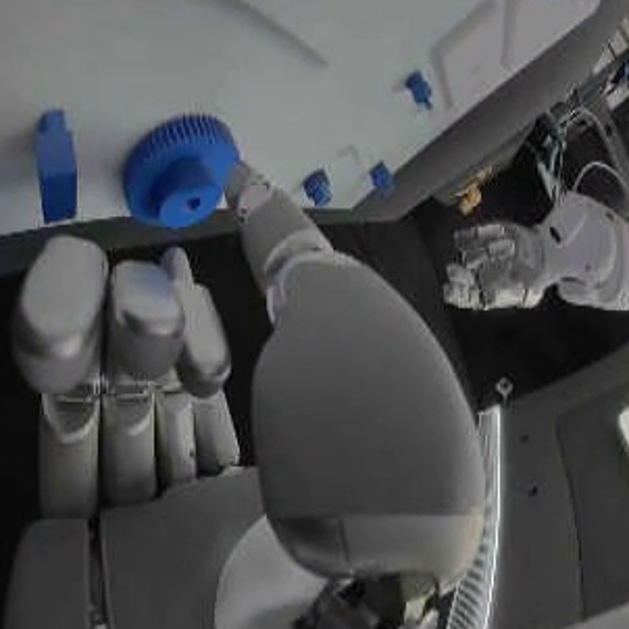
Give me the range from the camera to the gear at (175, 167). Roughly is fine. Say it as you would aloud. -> One hundred three millimetres
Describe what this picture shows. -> A grey robot hand is beside a pale surface holding a large blue gear and other small blue parts, with another robot hand off to the right.
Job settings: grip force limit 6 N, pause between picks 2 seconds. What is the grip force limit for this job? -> The grip force limit is 6 N.
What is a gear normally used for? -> Passing on turning motion in machines
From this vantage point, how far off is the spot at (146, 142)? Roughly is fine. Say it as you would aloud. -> Ninety-three millimetres
